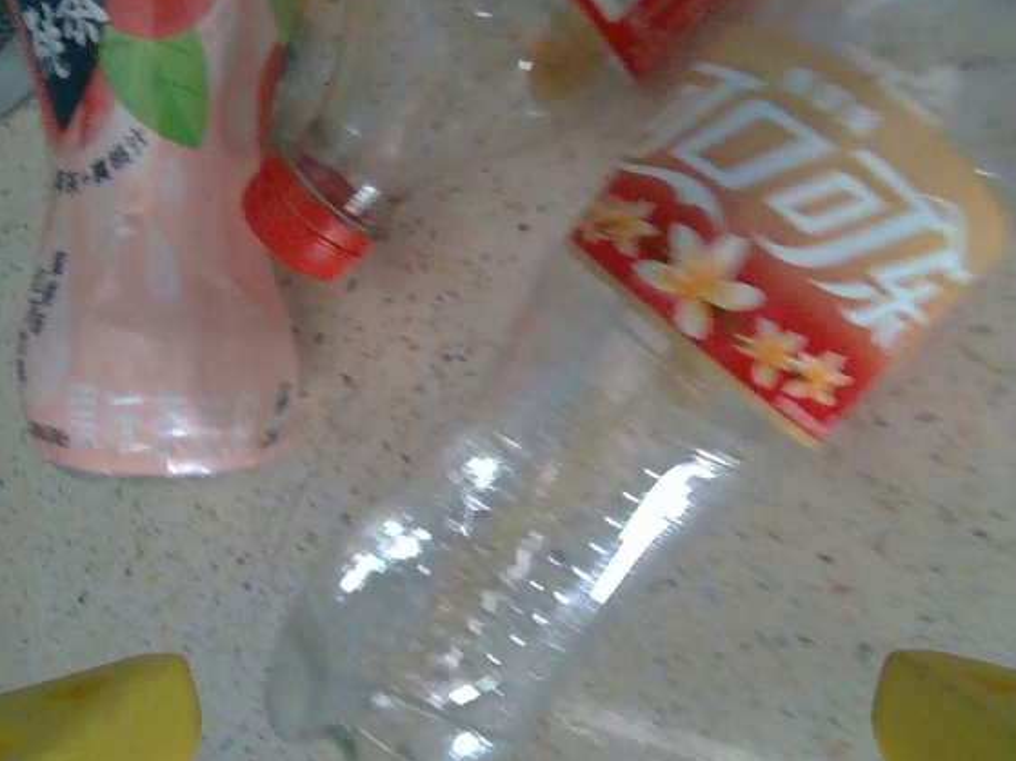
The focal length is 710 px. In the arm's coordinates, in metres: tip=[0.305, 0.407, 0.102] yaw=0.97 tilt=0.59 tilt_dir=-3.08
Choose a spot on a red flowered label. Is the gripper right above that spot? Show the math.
Red flowered label: pixel (740, 307)
Going straight down, the gripper lands at: (666, 566)
Offset right in the picture ≈ 0.023 m
Offset up in the picture ≈ 0.052 m
Picture right, in the arm's axes = (cos(yaw), sin(yaw)) = (cos(0.97), sin(0.97)) = (0.565, 0.825)
Picture up, in the arm's axes = (-sin(yaw), cos(yaw)) = (-0.825, 0.565)
Move = offset right × picture right + offset up × picture up = 0.023 × (0.565, 0.825) + 0.052 × (-0.825, 0.565) = (-0.030, 0.048) m
Goal = tip + move = (0.305, 0.407) + (-0.030, 0.048) = (0.275, 0.455) m
Length of the move = √((-0.030)² + 0.048²) = 0.057 m
Lined up (within 0.02 m)? 0.057 ≥ 0.02, so no
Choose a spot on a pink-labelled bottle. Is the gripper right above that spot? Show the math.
Pink-labelled bottle: pixel (142, 256)
Going straight down, the gripper lands at: (666, 566)
Offset right in the picture ≈ -0.108 m
Offset up in the picture ≈ 0.074 m
Picture right, in the arm's axes = (cos(yaw), sin(yaw)) = (cos(0.97), sin(0.97)) = (0.565, 0.825)
Picture up, in the arm's axes = (-sin(yaw), cos(yaw)) = (-0.825, 0.565)
Move = offset right × picture right + offset up × picture up = -0.108 × (0.565, 0.825) + 0.074 × (-0.825, 0.565) = (-0.122, -0.047) m
Goal = tip + move = (0.305, 0.407) + (-0.122, -0.047) = (0.183, 0.360) m
Length of the move = √((-0.122)² + (-0.047)²) = 0.131 m
Lined up (within 0.02 m)? 0.131 ≥ 0.02, so no
